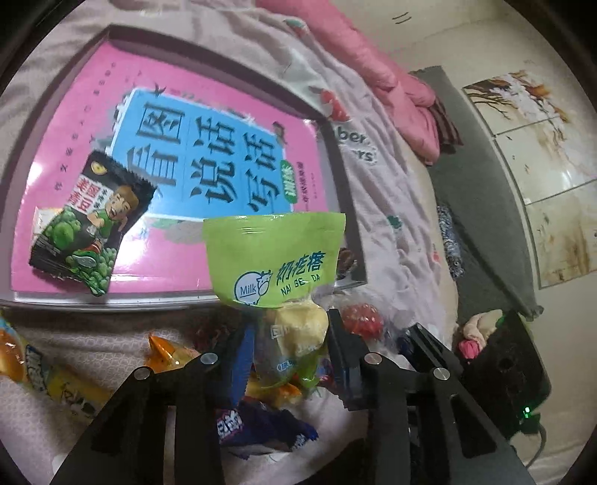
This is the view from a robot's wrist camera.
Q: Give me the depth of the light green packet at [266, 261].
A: 92 mm.
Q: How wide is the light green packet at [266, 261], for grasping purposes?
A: 41 mm.
